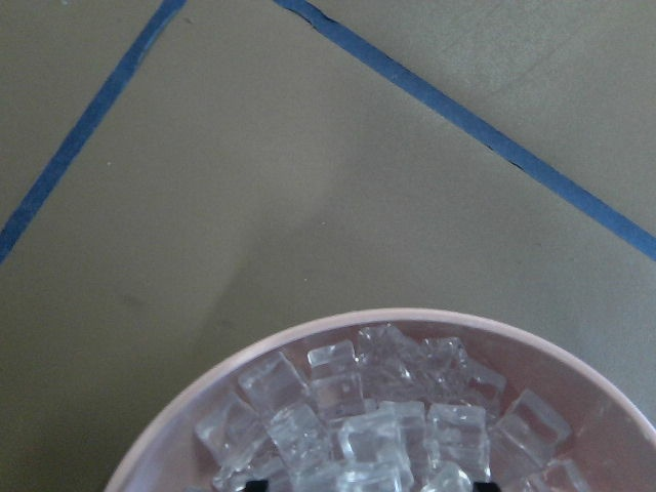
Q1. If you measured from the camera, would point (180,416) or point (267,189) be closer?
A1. Point (180,416)

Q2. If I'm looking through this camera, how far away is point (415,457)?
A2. 18.6 centimetres

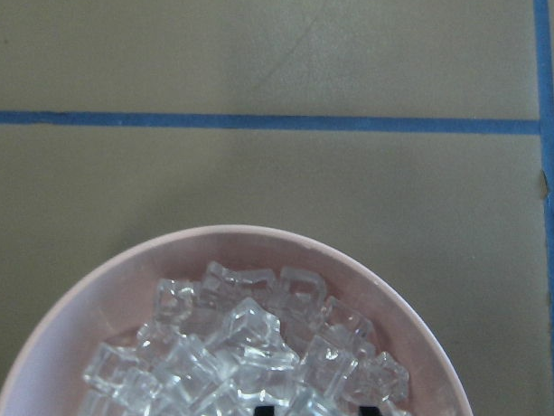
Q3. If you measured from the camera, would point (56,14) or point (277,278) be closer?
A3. Point (277,278)

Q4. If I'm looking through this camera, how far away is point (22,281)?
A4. 28.5 centimetres

